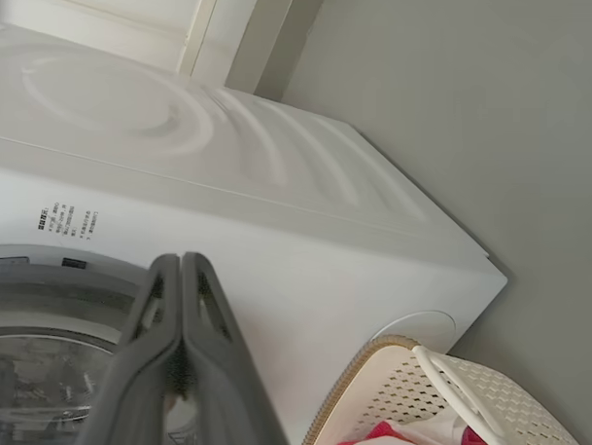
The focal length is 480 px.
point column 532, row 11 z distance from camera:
602 millimeters
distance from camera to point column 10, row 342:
404 millimeters
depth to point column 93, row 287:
365 millimeters
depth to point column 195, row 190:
425 millimeters
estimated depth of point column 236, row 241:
426 millimeters
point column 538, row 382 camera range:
535 millimeters
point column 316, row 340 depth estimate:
535 millimeters
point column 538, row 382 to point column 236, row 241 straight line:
325 millimeters
